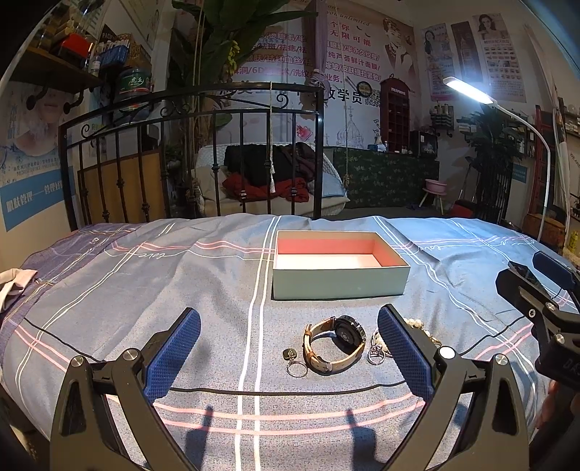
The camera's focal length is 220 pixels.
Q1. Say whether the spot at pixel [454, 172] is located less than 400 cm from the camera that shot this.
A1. Yes

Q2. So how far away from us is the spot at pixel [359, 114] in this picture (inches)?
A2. Looking through the camera, the spot at pixel [359, 114] is about 101.7 in away.

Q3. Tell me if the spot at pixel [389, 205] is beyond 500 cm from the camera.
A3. No

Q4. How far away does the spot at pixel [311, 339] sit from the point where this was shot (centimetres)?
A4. The depth of the spot at pixel [311, 339] is 21.1 cm.

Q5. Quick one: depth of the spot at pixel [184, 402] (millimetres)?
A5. Looking through the camera, the spot at pixel [184, 402] is about 131 mm away.

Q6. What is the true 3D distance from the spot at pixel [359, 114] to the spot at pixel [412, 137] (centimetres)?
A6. The distance separating the spot at pixel [359, 114] and the spot at pixel [412, 137] is roughly 93.3 cm.

